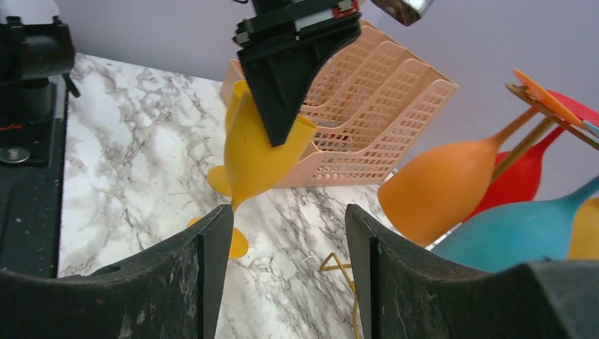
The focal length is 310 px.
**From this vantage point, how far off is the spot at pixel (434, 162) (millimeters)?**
291

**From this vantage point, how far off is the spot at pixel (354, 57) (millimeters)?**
756

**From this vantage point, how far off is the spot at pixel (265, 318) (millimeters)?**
365

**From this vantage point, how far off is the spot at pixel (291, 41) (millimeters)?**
240

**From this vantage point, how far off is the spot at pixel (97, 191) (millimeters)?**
396

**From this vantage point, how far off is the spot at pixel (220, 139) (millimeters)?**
600

